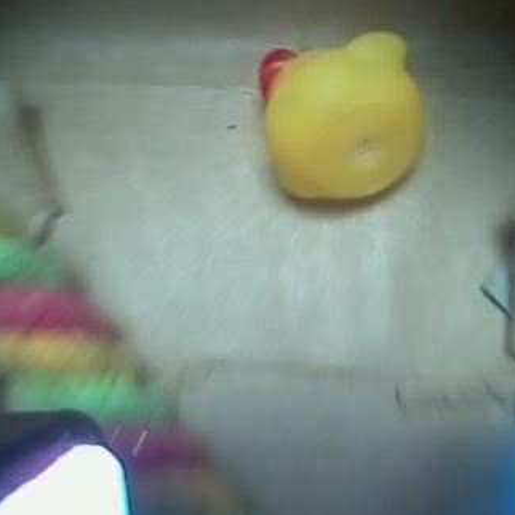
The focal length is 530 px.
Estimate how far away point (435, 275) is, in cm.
11.2
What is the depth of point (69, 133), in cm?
11.4
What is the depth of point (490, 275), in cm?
11.3
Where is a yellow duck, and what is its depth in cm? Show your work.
Pixel: (346, 109)
Endpoints: (266, 133), (422, 105)
Size in pixels = √((422 - 266)² + (133 - 105)²) = 158 px
True size ≈ 3.0 cm
Depth = focal length × true size / size in pixels = 530 × 3.0 / 158 = 10.1 cm
